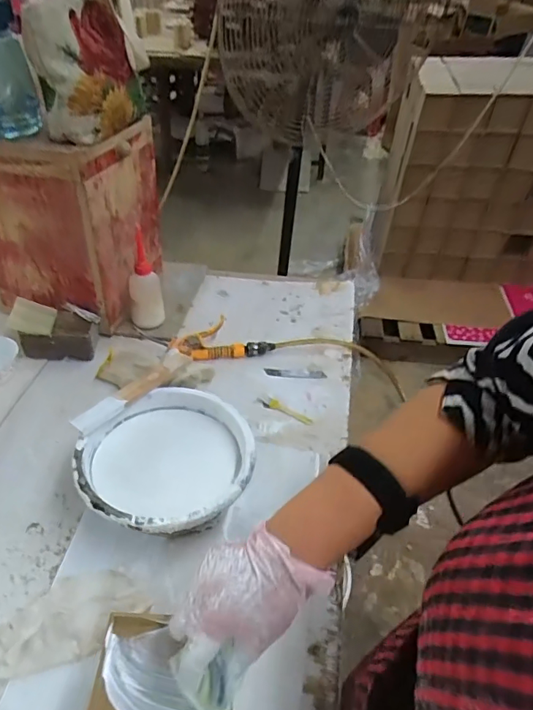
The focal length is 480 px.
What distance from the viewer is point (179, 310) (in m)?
0.977

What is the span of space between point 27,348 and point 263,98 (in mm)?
1155

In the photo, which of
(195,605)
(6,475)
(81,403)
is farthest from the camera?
(81,403)

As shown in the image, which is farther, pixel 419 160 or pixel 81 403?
pixel 419 160

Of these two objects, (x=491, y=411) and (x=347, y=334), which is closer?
(x=491, y=411)

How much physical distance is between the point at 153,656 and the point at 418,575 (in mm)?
1091

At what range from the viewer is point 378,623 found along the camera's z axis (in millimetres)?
1156

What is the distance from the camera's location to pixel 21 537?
55.6 cm

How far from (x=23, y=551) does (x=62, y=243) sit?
1.687ft

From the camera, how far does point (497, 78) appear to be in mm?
2109

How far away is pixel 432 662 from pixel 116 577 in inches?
15.52

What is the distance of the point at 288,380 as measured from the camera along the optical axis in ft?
2.719

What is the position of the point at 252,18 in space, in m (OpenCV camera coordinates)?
(-0.048, -0.751, 1.277)

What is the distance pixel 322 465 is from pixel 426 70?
1616 millimetres

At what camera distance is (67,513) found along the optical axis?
0.592 m

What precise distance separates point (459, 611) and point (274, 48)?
1453mm

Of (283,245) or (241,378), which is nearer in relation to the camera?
(241,378)

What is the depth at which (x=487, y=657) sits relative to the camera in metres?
0.213

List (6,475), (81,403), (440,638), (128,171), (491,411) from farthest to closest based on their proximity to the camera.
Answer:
(128,171) > (81,403) > (6,475) > (491,411) > (440,638)

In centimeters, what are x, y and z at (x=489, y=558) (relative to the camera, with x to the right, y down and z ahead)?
(11.2, 10.6, 24.6)

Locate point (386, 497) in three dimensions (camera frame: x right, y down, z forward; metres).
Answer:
(0.090, 0.112, 0.365)

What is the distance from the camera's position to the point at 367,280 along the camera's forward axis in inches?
80.87

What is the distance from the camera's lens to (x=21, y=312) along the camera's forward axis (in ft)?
2.679
